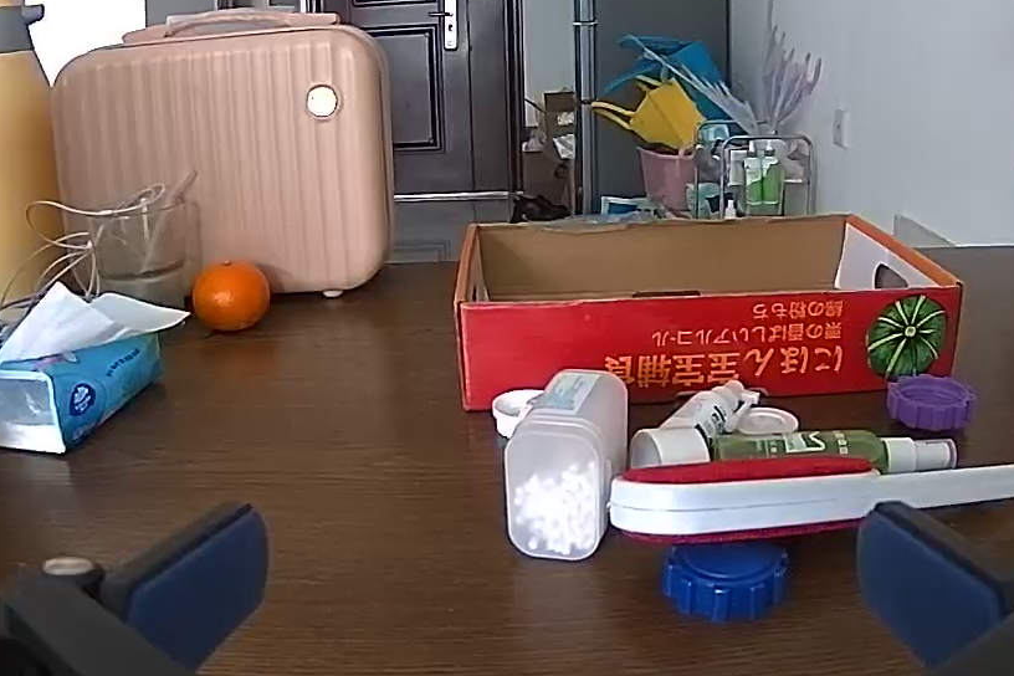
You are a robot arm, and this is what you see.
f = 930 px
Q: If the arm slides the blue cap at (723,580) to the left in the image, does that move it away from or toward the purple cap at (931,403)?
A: Away from
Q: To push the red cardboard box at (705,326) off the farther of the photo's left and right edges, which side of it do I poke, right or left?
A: Right
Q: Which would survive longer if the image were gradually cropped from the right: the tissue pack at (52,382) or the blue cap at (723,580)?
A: The tissue pack
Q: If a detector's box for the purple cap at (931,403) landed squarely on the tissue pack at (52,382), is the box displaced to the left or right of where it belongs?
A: Left
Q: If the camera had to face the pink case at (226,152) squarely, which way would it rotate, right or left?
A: Left
